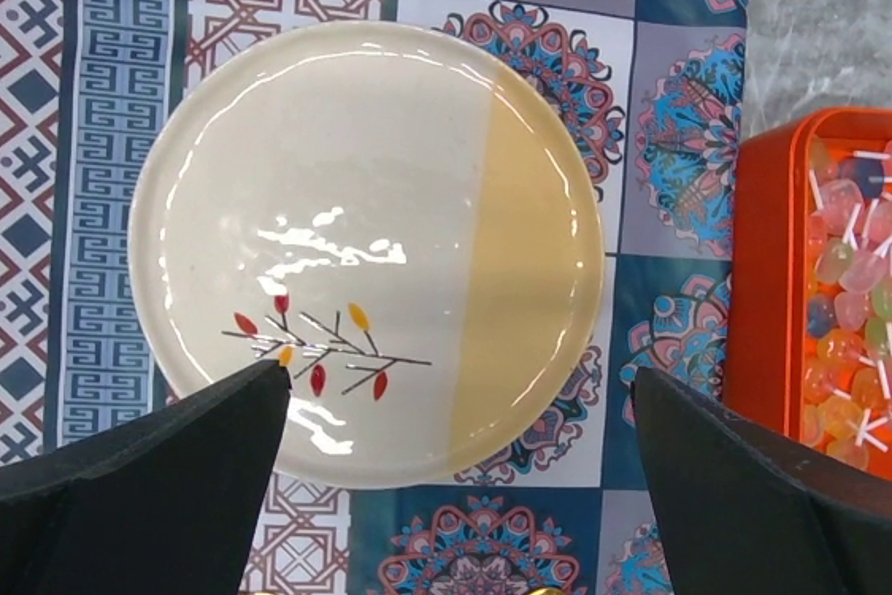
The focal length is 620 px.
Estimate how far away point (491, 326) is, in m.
0.290
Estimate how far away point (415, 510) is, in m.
0.295
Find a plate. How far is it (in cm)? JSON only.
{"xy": [364, 207], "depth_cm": 27.9}
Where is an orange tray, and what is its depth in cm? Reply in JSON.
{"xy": [765, 354], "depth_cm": 28.0}
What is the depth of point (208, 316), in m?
0.272
